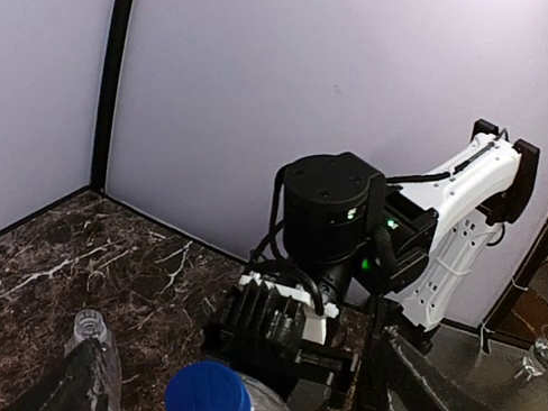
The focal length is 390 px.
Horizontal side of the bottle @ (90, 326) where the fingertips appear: right
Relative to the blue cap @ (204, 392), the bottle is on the left in the image.
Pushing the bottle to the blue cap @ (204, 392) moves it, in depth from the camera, closer
